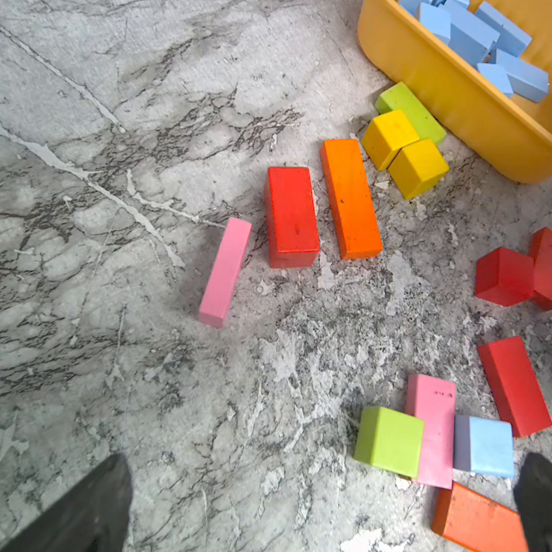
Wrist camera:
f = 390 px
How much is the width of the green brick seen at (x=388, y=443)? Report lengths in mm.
35 millimetres
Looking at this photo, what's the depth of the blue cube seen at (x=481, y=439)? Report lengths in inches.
9.1 inches
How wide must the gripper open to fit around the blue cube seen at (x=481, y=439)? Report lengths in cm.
3.4 centimetres
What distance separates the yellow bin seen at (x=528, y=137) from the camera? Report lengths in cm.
29.8 centimetres
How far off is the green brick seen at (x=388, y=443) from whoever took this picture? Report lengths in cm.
21.7 centimetres
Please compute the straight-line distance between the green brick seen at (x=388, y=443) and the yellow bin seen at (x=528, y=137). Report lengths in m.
0.231 metres
